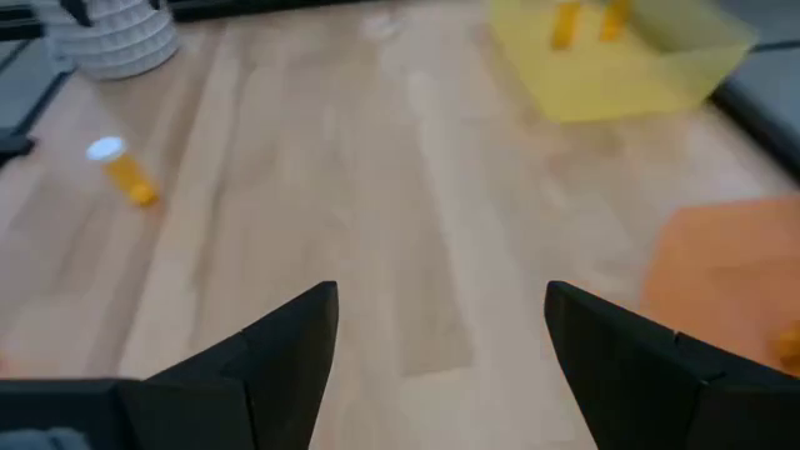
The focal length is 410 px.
The approach-axis offset between the TCP and the round white cap is 0.226m.
To line up on the yellow bin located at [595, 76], the camera view shows the gripper should go up.
To bring the tool in line with the yellow bin, nudge it right.
The horizontal and vertical correction to target the round white cap is 0.247m to the left and 0.001m up.
The yellow bin sits 0.360m from the camera.
